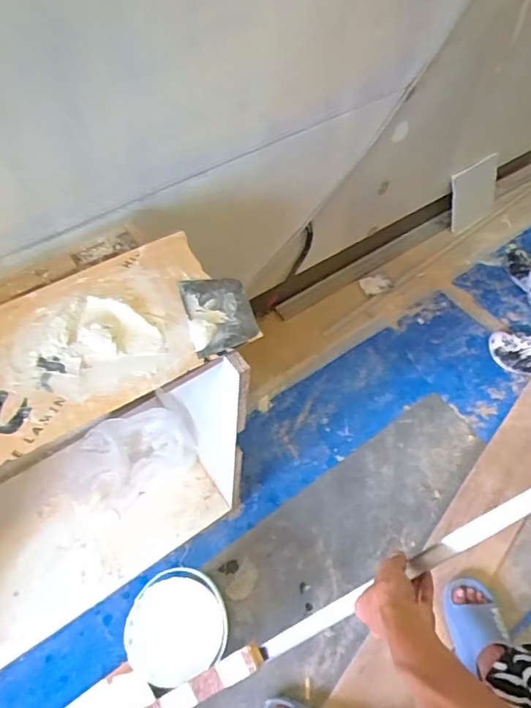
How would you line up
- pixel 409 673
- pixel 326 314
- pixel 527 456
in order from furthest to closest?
pixel 326 314 > pixel 527 456 > pixel 409 673

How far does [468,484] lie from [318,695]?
0.60 meters

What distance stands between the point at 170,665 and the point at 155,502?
35.0 cm

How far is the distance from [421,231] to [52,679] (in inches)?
64.65

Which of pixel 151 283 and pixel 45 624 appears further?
pixel 45 624

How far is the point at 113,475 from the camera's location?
1.22 meters

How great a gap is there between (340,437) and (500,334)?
600mm

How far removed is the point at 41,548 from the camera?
118.6 centimetres

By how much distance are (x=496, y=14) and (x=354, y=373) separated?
0.96m

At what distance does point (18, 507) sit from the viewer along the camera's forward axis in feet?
4.03

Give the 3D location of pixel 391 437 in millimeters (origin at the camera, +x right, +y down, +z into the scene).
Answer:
(331, 218, 1397)

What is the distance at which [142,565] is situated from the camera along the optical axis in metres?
1.19

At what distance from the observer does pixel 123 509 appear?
1.23 meters

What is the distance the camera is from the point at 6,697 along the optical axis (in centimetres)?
105.3

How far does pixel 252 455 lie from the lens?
133.9 cm

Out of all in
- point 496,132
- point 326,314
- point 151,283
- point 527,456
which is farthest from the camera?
point 496,132

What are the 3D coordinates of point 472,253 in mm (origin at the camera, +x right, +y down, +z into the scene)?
(699, -340, 1801)

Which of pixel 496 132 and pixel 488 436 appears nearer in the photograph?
pixel 488 436

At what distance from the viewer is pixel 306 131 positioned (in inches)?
42.53

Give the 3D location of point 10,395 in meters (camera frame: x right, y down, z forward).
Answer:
(-0.334, 0.054, 0.697)

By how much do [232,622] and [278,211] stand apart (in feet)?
3.00

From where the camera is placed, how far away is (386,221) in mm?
1694

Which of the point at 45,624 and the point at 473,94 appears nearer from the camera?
the point at 45,624
